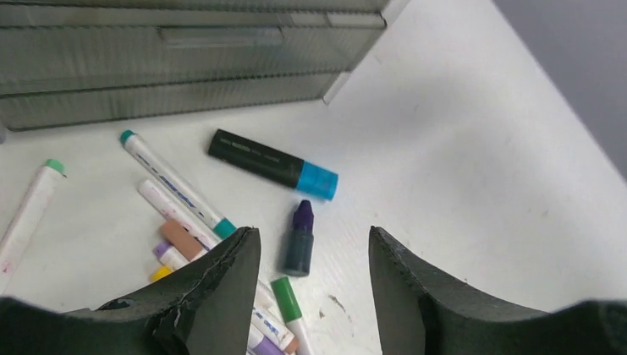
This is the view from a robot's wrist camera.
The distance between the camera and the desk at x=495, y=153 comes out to 42 cm.
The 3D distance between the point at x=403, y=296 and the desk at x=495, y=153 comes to 38 cm.
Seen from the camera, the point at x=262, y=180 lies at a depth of 29 cm.
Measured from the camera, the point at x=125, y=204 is 25 cm away.
